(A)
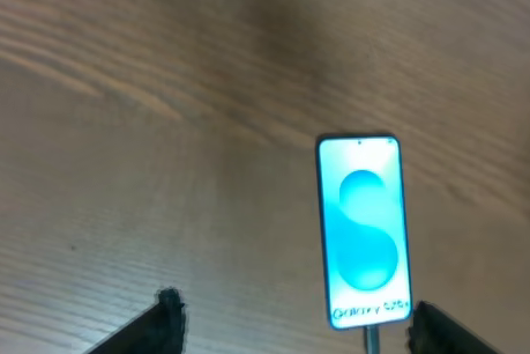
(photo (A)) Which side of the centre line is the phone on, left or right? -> right
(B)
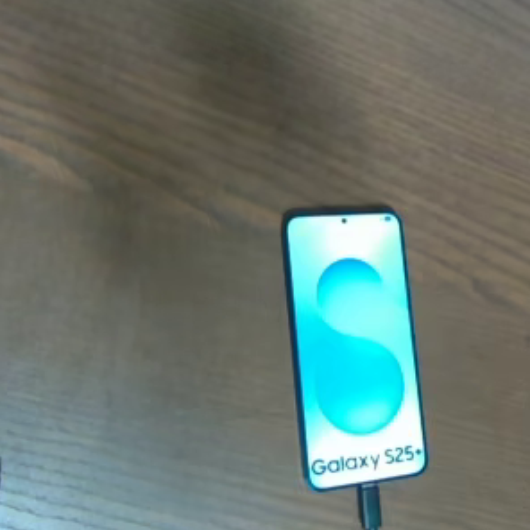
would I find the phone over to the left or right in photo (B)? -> right
